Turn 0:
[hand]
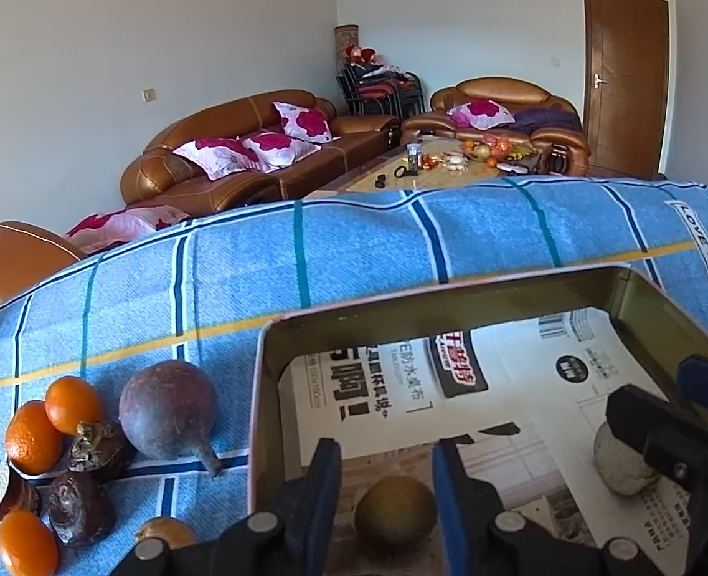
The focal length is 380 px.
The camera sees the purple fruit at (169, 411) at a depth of 145 millimeters.
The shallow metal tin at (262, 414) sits 132 millimeters from the camera.
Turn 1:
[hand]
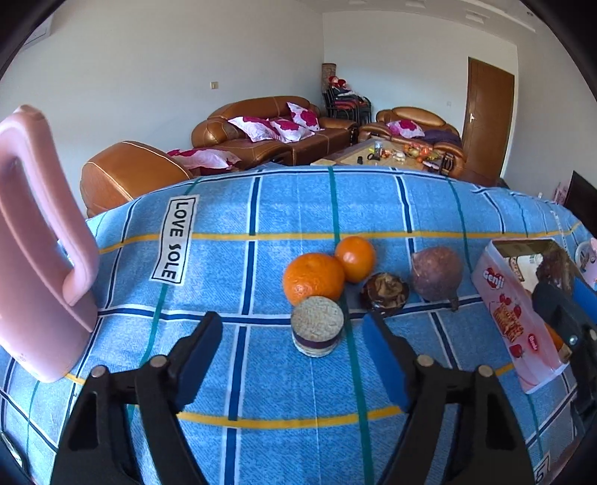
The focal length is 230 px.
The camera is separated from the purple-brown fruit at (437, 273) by 151 millimeters.
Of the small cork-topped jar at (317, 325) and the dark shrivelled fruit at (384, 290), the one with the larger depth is the dark shrivelled fruit.
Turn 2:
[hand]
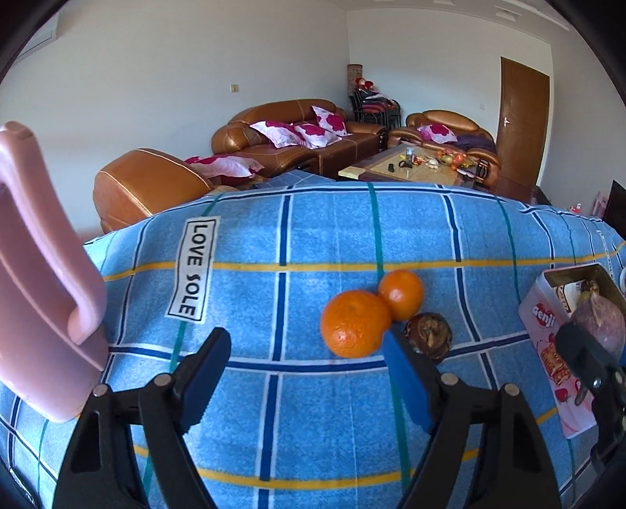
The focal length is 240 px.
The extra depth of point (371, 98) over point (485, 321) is 2704 millimeters.
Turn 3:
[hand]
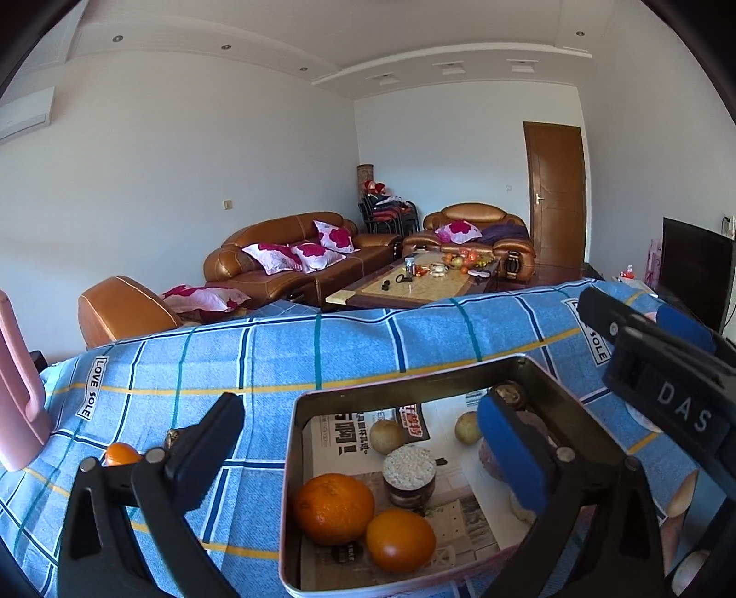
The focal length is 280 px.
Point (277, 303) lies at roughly 1504 millimeters from the camera.
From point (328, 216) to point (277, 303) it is 2088 millimeters.
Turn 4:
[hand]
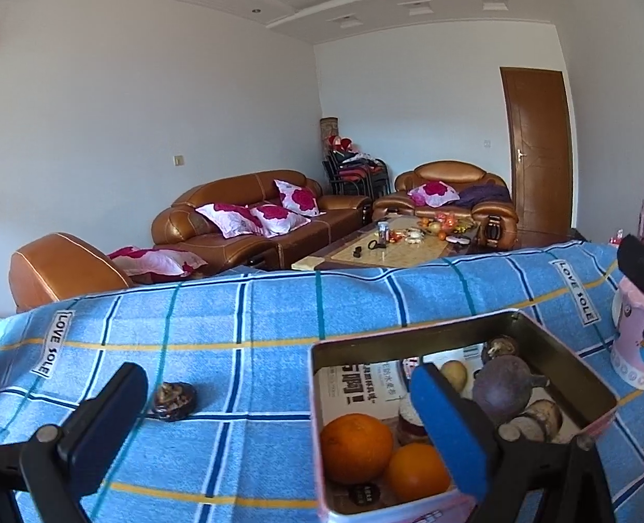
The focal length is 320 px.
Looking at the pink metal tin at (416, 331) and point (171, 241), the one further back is point (171, 241).
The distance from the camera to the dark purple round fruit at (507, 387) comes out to 173 millimeters.
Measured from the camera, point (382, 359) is 260 millimeters away.
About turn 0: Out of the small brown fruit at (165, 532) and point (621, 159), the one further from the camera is point (621, 159).
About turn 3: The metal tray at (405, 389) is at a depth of 219 millimeters.
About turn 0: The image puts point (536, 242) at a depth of 225 millimeters.
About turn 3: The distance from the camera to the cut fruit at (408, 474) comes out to 147 millimeters.
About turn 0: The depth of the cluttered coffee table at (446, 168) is 1618 millimeters.
